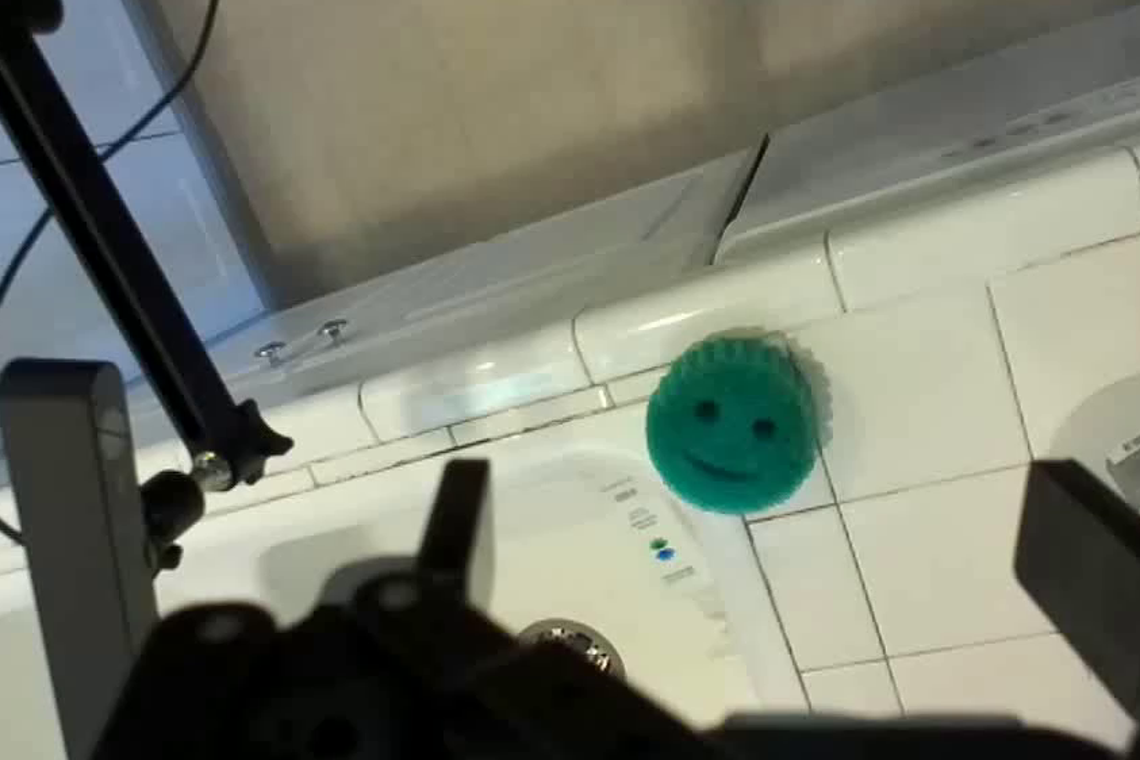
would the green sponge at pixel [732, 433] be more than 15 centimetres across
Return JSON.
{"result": false}
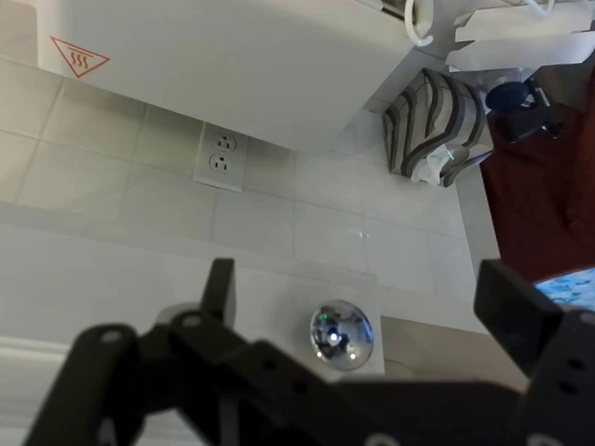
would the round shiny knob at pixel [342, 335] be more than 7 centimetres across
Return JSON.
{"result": false}
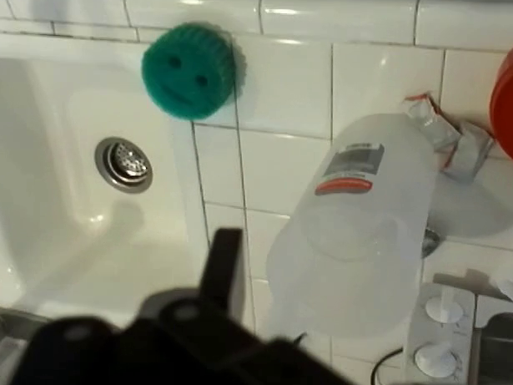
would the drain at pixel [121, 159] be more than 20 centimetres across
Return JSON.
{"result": false}
